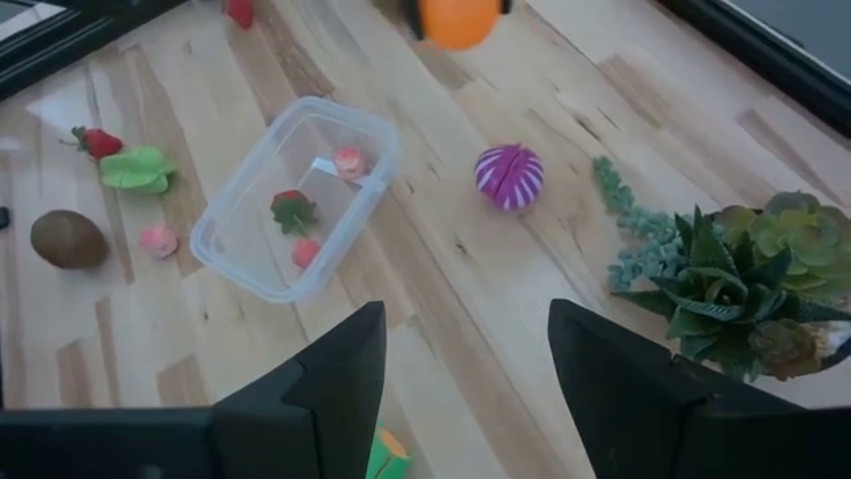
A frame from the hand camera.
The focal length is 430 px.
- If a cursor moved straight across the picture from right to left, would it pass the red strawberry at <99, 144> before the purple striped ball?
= no
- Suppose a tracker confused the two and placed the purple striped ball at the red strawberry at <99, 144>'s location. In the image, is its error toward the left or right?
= left
